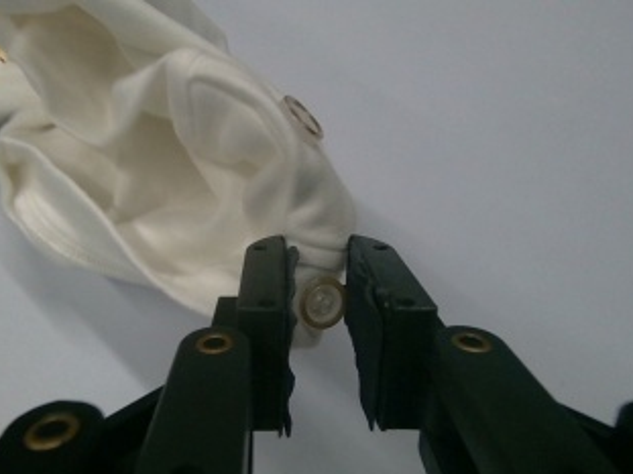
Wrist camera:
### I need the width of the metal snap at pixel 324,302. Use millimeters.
~10 mm

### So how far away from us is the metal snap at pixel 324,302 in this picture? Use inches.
~3.9 in

